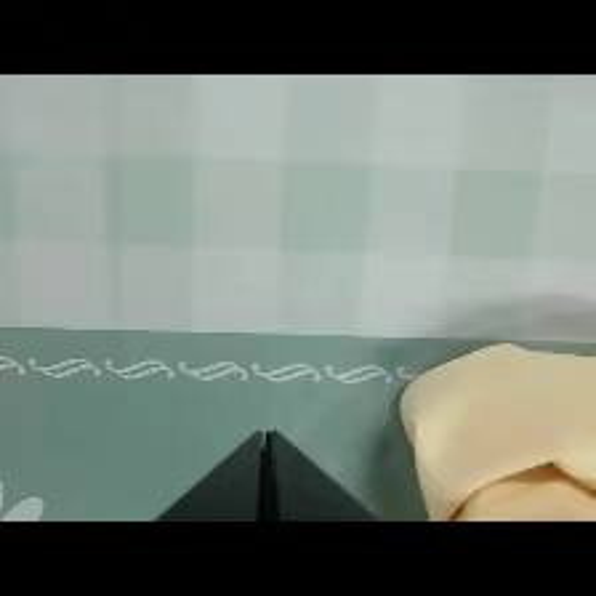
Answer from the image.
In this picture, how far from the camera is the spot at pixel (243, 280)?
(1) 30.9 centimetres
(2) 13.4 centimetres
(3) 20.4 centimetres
(1) 30.9 centimetres

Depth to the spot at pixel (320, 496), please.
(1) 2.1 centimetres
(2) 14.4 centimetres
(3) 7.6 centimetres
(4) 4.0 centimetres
(2) 14.4 centimetres

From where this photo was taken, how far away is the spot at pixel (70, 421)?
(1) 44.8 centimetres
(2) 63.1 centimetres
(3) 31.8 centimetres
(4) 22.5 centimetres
(3) 31.8 centimetres

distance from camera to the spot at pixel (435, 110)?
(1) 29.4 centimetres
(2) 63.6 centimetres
(1) 29.4 centimetres

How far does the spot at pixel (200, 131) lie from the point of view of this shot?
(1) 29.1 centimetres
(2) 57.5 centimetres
(1) 29.1 centimetres

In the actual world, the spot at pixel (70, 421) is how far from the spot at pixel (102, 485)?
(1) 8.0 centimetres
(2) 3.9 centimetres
(2) 3.9 centimetres

